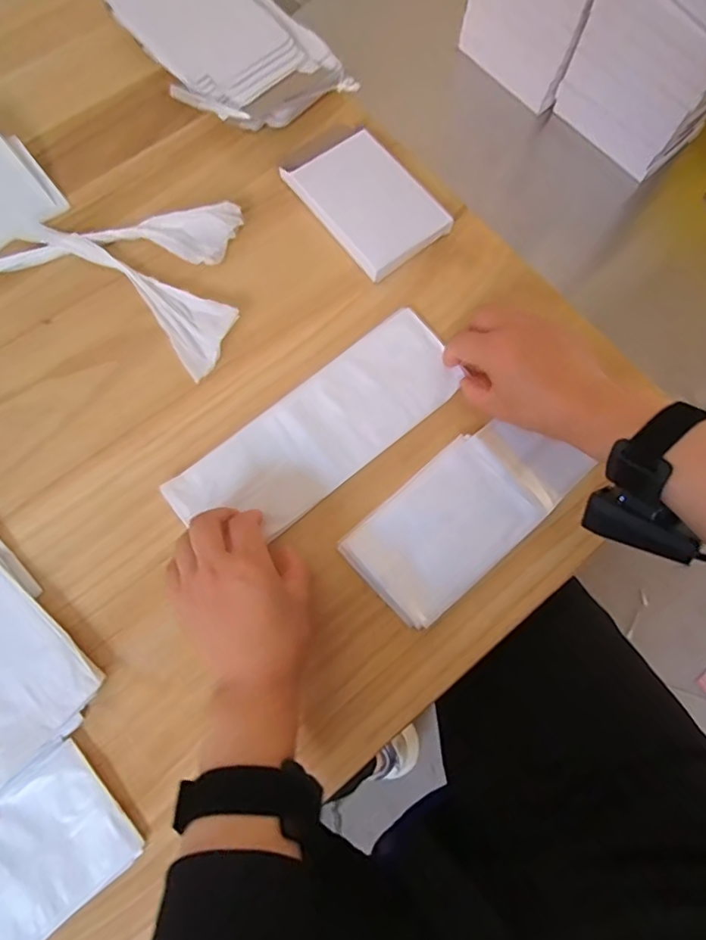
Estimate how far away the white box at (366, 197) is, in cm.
48.6
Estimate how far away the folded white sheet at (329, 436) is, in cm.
43.8
